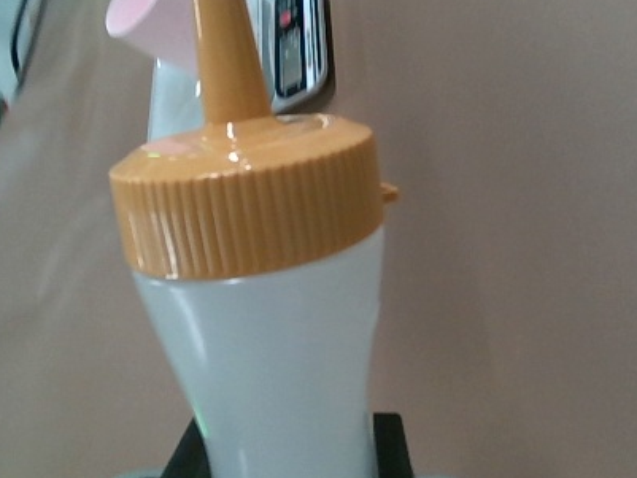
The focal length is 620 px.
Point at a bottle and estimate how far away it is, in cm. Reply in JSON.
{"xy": [251, 213], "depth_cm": 9.1}
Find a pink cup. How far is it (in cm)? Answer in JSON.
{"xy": [150, 13], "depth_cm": 48.1}
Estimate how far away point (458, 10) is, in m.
0.449
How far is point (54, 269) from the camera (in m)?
0.676
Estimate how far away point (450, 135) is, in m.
0.413
